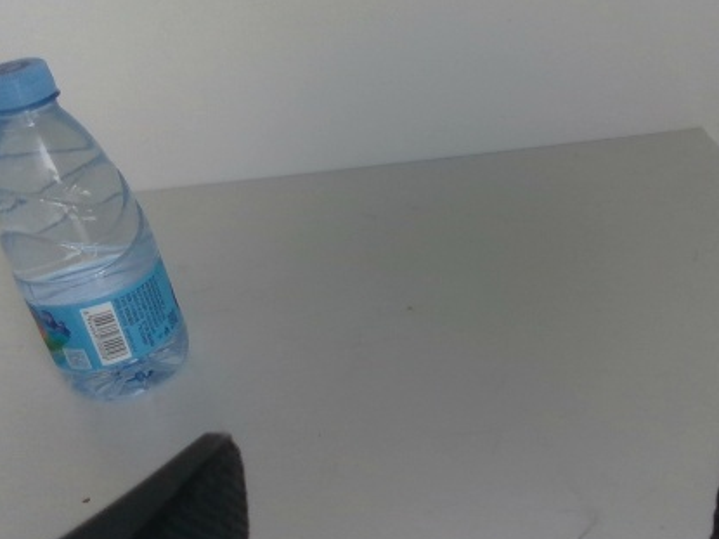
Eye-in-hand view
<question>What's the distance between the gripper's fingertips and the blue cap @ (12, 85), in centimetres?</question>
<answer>30.3 centimetres</answer>
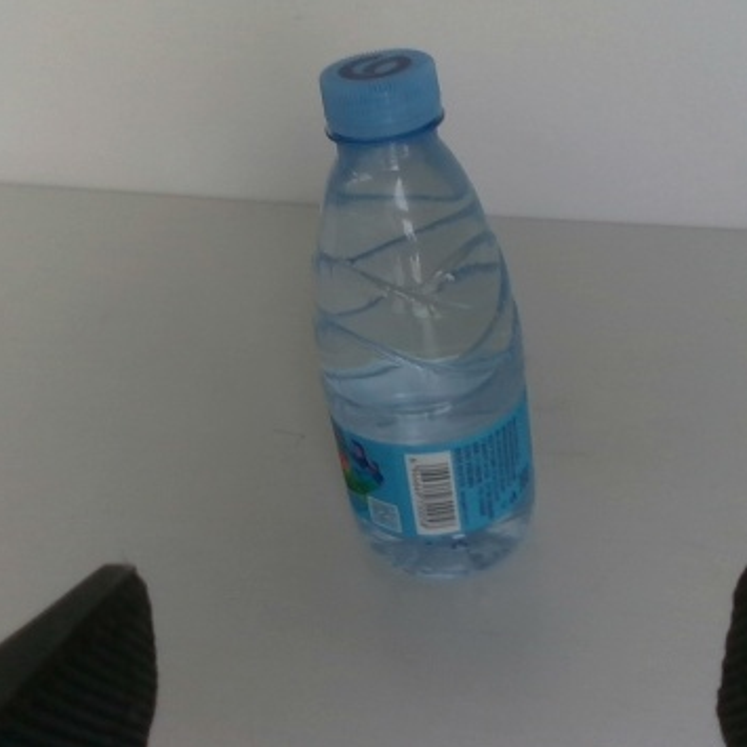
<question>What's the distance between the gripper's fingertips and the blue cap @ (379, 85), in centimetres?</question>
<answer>16.3 centimetres</answer>
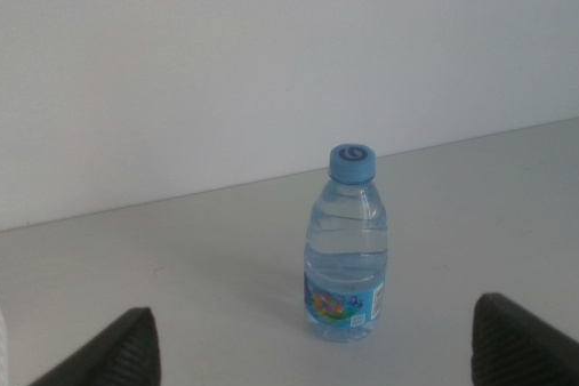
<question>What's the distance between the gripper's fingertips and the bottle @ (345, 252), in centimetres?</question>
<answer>23.6 centimetres</answer>
